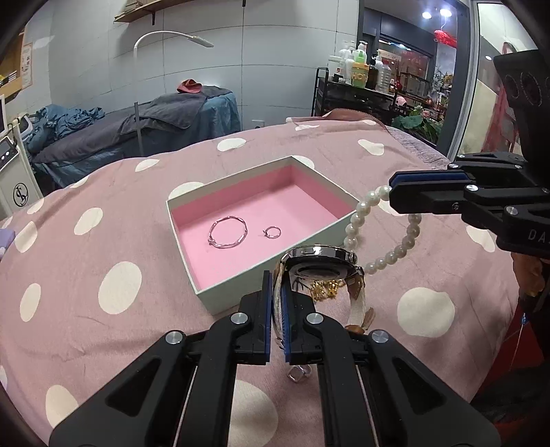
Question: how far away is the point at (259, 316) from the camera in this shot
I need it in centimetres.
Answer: Roughly 8.2 centimetres

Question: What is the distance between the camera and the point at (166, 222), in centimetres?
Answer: Roughly 27.5 centimetres

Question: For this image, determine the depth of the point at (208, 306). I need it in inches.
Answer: Roughly 6.7 inches

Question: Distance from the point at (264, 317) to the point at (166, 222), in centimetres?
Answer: Roughly 24.8 centimetres

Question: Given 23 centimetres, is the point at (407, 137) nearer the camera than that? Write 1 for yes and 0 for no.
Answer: 0

